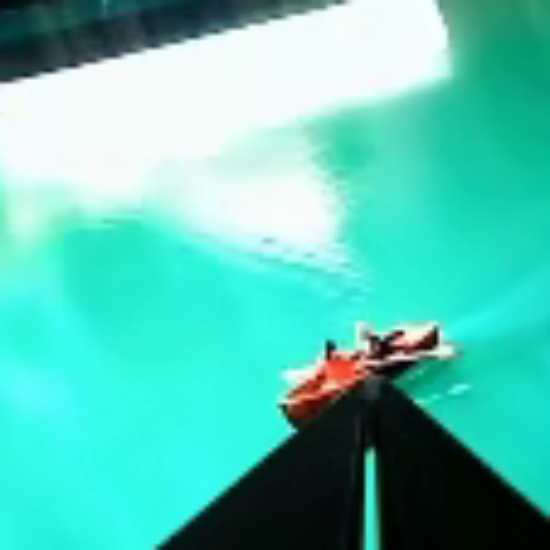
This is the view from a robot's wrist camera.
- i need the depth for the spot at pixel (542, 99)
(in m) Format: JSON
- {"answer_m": 0.627}
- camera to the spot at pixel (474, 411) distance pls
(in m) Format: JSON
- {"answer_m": 0.558}
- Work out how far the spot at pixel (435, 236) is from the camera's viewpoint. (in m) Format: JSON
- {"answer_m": 0.582}
